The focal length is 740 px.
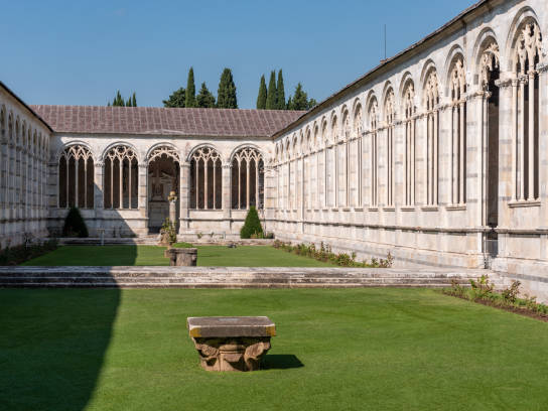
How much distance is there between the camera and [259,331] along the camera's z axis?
7.50 meters

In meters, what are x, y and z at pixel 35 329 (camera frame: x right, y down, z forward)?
(-3.28, 1.71, 10.16)

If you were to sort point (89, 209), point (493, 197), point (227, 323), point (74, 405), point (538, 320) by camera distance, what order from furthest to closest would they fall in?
1. point (89, 209)
2. point (493, 197)
3. point (538, 320)
4. point (227, 323)
5. point (74, 405)

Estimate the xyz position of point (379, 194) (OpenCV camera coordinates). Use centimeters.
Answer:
(327, -33, 2303)

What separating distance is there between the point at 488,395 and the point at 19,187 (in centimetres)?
2621

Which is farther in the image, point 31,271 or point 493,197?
point 493,197

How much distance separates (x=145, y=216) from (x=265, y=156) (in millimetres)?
7662

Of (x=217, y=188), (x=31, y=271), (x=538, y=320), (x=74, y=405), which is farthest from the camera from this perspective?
(x=217, y=188)

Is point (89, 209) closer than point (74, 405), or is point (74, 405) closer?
point (74, 405)

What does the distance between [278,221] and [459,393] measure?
33207 mm

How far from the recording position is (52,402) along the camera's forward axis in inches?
253

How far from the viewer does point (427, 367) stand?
26.5 ft

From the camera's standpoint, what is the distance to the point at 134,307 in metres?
12.6

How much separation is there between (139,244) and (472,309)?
25905 millimetres

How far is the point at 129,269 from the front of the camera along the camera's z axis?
1646 centimetres

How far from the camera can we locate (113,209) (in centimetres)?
4080

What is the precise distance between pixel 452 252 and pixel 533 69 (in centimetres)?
508

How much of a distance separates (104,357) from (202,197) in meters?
40.2

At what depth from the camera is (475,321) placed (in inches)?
446

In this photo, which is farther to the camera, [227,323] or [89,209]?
[89,209]

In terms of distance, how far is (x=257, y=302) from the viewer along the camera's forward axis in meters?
13.5

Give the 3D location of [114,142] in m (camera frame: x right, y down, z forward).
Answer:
(-8.81, -3.47, 40.71)

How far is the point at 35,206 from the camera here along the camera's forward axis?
35034 mm
